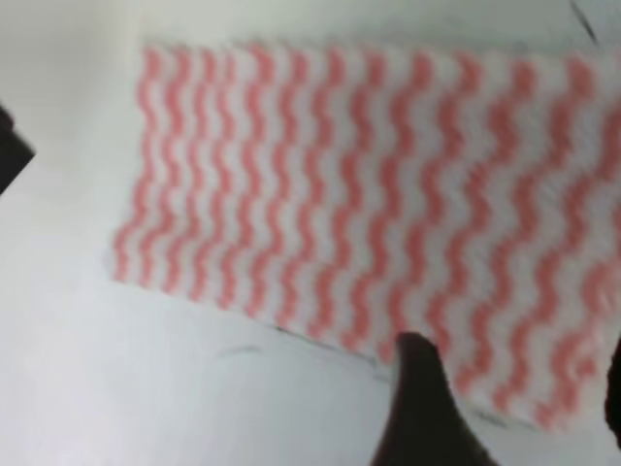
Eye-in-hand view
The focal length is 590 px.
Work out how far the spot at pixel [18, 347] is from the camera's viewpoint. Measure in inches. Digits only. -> 13.2
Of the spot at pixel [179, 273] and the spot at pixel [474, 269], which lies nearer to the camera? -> spot at pixel [474, 269]
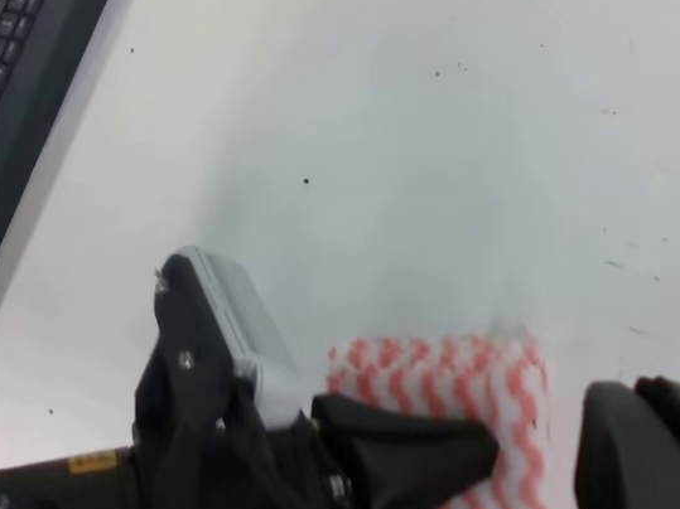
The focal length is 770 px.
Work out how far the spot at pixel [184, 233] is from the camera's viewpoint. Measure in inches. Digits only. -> 16.5
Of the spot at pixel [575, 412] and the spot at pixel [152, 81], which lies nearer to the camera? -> spot at pixel [575, 412]
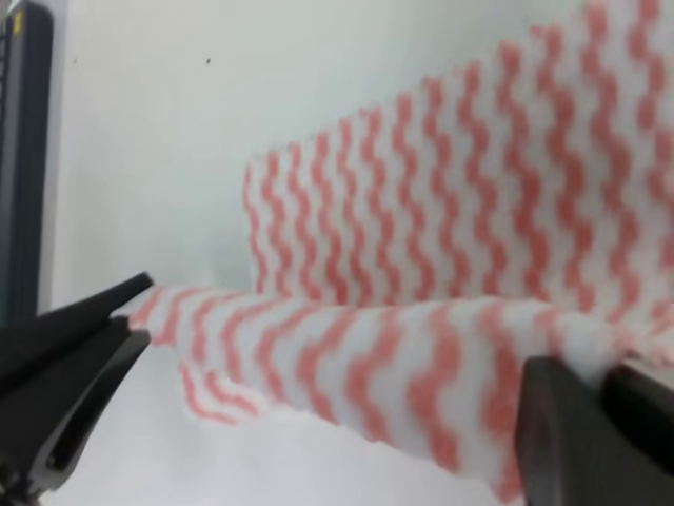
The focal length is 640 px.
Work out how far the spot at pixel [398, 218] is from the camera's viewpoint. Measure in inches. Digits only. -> 9.6
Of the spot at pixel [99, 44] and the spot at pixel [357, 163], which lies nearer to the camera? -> spot at pixel [357, 163]
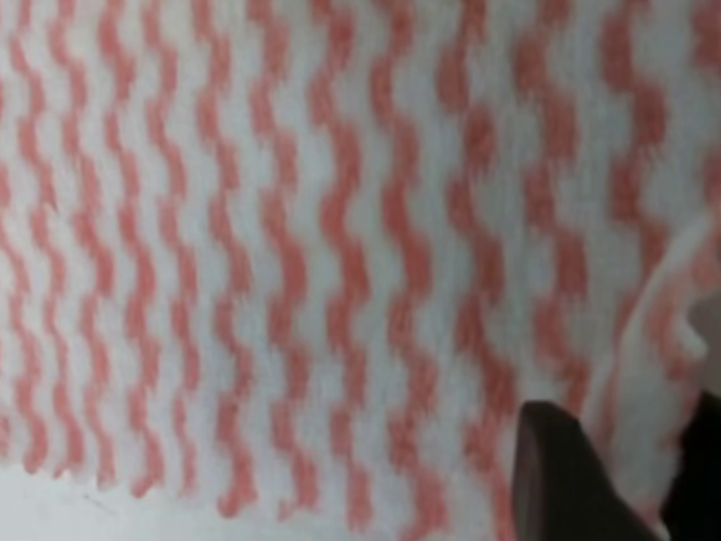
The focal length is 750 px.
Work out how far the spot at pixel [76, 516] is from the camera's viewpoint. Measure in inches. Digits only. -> 7.8
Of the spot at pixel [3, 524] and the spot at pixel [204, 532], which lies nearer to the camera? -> spot at pixel [204, 532]
